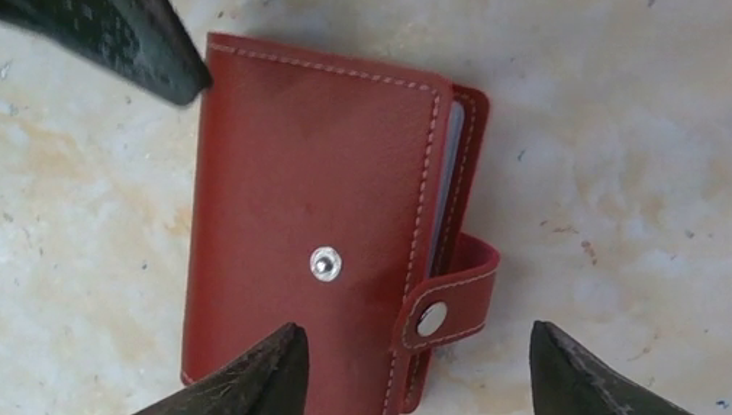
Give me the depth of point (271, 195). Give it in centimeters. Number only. 16.9
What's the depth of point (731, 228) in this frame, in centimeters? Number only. 16.9
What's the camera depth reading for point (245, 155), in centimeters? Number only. 17.0
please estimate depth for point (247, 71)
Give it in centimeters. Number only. 16.6
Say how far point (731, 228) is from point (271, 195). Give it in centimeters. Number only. 12.9
